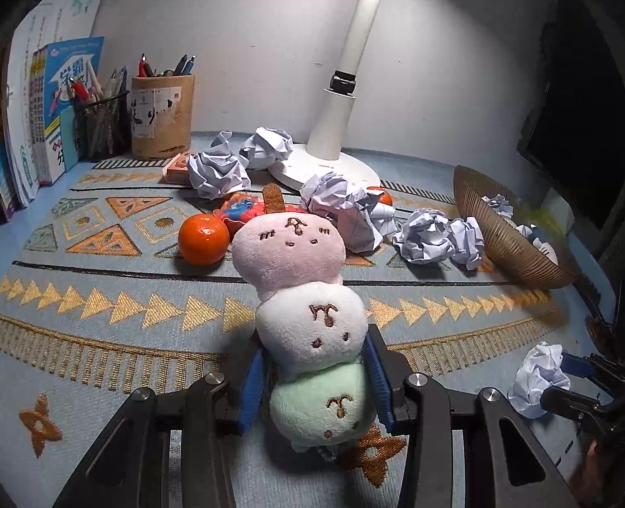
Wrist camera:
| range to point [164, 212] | 21.3cm. |
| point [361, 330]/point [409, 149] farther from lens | Point [409, 149]. |
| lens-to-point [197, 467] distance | 4.0cm. |
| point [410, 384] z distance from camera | 7.2cm. |
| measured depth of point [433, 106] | 37.8cm. |
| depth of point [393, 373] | 7.9cm. |
